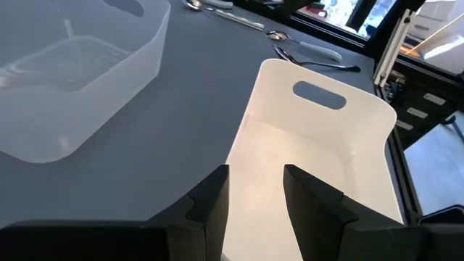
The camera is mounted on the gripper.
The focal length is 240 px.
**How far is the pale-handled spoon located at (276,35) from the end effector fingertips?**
0.406 meters

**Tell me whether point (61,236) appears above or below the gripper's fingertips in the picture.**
below

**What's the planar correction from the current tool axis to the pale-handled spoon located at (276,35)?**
right by 0.071 meters; up by 0.078 meters

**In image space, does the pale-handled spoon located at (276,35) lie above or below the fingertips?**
above

